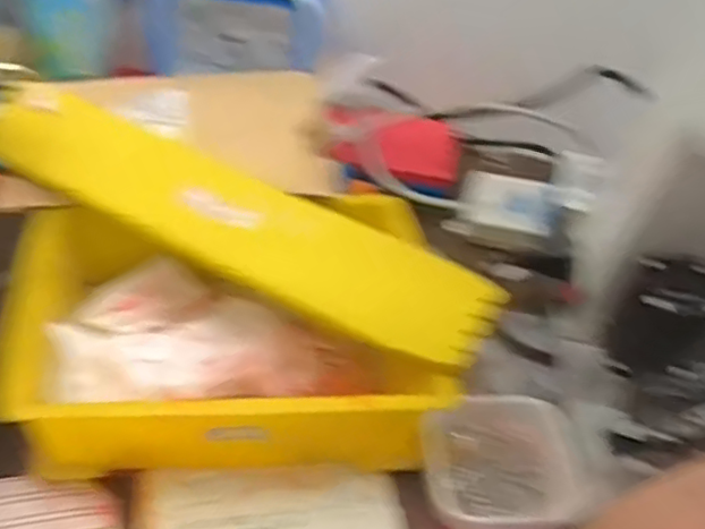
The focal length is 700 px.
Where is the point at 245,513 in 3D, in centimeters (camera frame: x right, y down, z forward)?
(-6.2, 14.4, 38.8)

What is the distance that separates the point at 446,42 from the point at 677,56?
0.627 ft

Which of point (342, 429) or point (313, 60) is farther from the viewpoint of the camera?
point (313, 60)

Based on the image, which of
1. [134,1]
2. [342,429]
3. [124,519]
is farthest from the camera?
[134,1]

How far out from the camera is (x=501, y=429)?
44.1cm

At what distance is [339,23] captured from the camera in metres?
0.643

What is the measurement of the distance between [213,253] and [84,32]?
25.5cm

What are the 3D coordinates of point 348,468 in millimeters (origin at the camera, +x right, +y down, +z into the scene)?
(-3, 124, 418)

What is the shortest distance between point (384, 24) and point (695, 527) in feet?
1.570

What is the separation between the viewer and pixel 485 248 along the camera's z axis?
0.568 metres

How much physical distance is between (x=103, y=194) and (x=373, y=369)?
0.660ft

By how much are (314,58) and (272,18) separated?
1.74 inches

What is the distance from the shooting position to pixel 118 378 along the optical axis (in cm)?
37.6

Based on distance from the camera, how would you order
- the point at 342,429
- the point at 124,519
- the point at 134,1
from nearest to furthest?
the point at 124,519 → the point at 342,429 → the point at 134,1

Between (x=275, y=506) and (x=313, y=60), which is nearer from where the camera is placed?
(x=275, y=506)

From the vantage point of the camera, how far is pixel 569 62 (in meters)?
0.522

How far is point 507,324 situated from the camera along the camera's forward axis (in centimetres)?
52.9

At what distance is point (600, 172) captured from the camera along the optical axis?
50.4 cm

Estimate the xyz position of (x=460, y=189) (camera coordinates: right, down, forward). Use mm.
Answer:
(82, -57, 591)

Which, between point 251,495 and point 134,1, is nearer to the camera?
point 251,495

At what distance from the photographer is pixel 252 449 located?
41.2cm

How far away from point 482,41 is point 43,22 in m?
0.332

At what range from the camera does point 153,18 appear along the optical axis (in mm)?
581
